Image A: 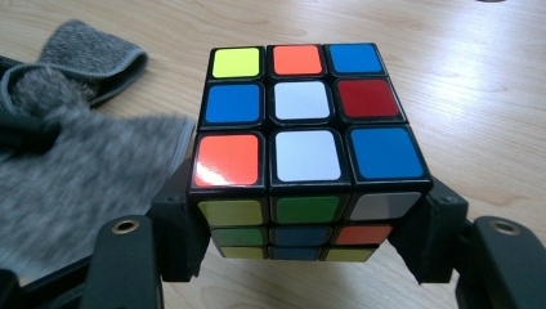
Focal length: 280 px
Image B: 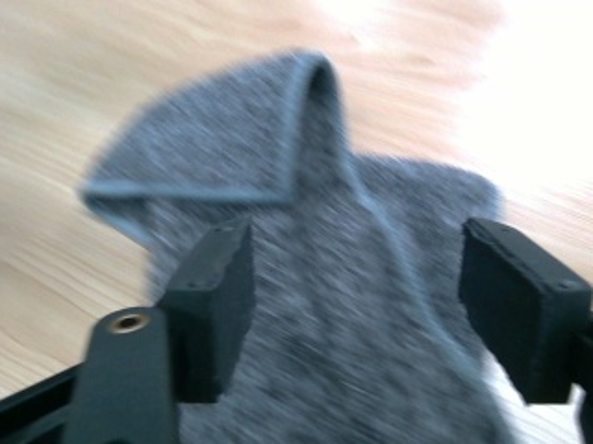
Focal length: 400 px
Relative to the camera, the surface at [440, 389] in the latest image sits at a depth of 128 millimeters.
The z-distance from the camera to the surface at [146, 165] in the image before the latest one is 161 millimeters.
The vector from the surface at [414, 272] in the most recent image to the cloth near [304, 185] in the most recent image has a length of 63 millimeters.
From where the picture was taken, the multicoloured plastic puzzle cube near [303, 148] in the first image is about 71 millimeters away.
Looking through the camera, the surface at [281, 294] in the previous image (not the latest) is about 130 millimeters away.
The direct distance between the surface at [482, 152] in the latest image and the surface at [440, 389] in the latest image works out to 125 millimeters.
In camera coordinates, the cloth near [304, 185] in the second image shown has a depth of 187 millimeters.
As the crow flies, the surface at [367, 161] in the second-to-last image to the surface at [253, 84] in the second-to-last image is 41 millimeters.
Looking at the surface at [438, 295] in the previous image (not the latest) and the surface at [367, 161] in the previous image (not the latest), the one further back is the surface at [438, 295] in the previous image (not the latest).
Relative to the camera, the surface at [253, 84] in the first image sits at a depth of 85 millimeters.
